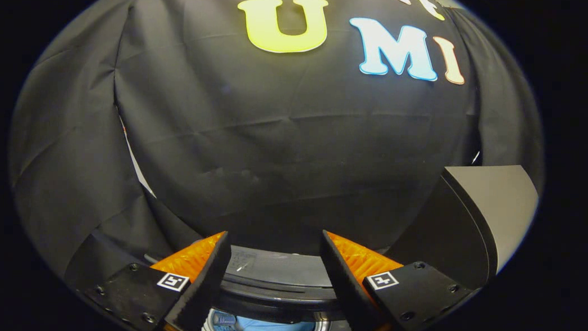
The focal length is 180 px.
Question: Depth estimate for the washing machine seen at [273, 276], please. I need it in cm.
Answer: ~26.6cm

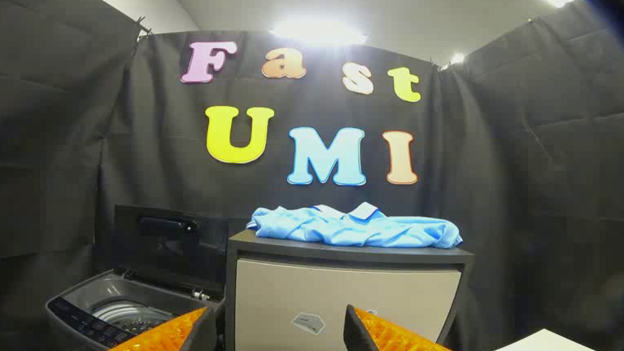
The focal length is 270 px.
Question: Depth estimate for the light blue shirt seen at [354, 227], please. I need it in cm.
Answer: ~45.6cm

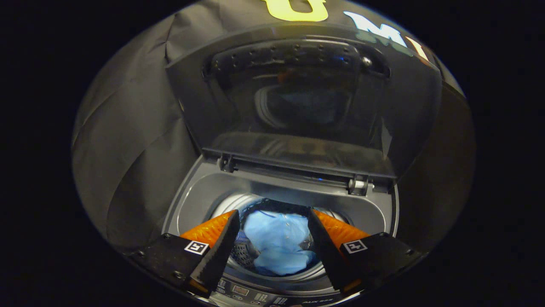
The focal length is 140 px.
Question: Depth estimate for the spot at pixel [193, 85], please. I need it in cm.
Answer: ~14.5cm

